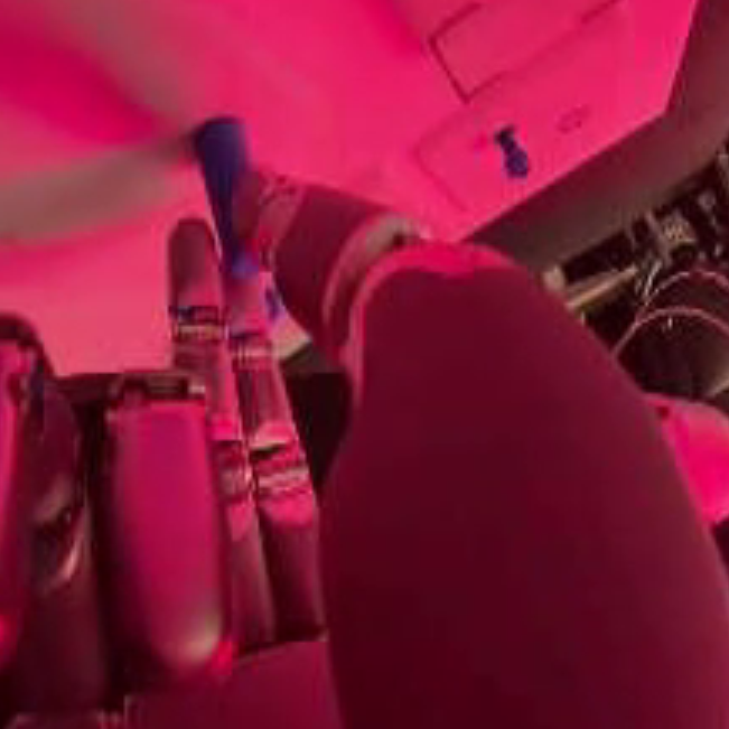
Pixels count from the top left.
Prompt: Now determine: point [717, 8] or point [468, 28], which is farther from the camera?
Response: point [717, 8]

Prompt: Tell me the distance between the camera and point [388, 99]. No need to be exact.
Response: 168 millimeters

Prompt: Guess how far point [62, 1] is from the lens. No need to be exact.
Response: 78 millimeters

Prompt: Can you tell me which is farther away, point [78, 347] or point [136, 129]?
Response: point [78, 347]

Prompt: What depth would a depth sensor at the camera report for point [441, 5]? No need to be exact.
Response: 121 millimeters

